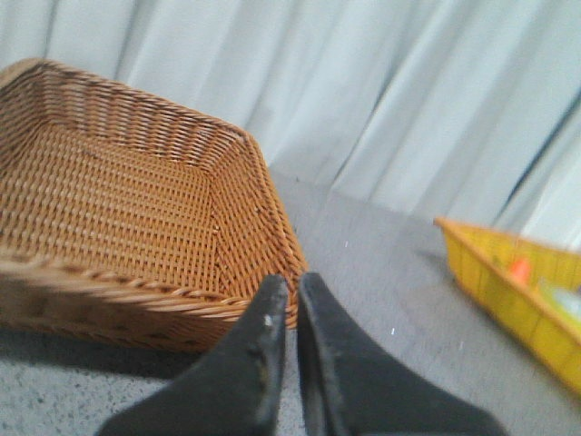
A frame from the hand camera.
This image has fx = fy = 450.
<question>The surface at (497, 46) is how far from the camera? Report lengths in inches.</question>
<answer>Approx. 26.6 inches.</answer>
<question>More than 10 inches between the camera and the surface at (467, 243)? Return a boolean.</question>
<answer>True</answer>
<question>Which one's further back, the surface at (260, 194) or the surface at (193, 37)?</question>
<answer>The surface at (193, 37).</answer>
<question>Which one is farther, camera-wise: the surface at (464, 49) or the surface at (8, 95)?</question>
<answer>The surface at (464, 49).</answer>
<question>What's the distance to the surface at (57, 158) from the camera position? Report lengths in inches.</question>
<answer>Approx. 15.5 inches.</answer>
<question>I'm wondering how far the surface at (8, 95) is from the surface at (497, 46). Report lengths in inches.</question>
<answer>Approx. 25.0 inches.</answer>
